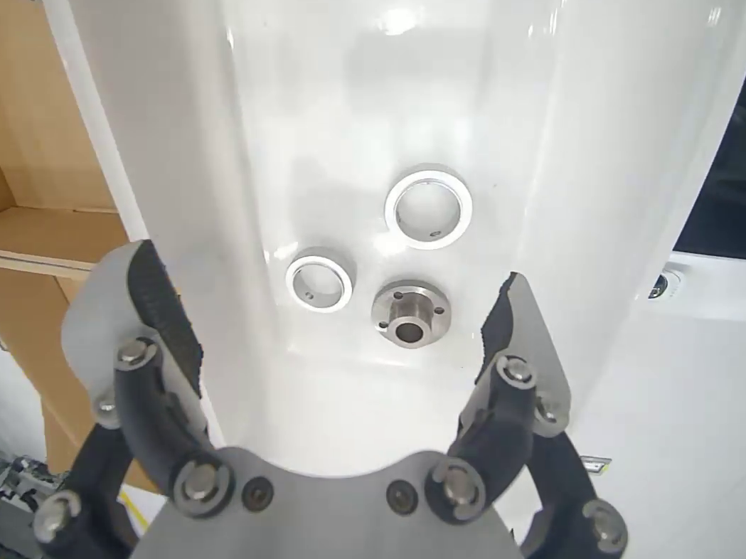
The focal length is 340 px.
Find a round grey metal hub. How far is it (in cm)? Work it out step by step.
Pixel: (411, 313)
Endpoints: (371, 315), (450, 315)
Apparent size = 450 − 371 = 79 px
True size ≈ 5.5 cm
Depth = focal length × true size ÷ apparent size = 340 × 5.5 ÷ 79 = 23.7 cm
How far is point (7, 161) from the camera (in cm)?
27.0
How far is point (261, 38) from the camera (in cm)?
17.9
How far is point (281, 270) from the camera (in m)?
0.256
